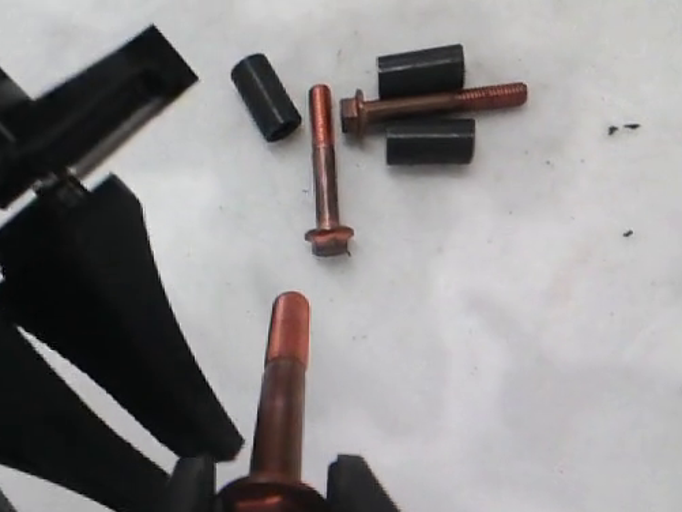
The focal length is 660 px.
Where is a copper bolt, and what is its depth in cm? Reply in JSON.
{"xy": [330, 238], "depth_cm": 26.1}
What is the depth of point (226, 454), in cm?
14.0
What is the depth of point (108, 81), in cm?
14.4
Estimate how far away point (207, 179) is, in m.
0.285
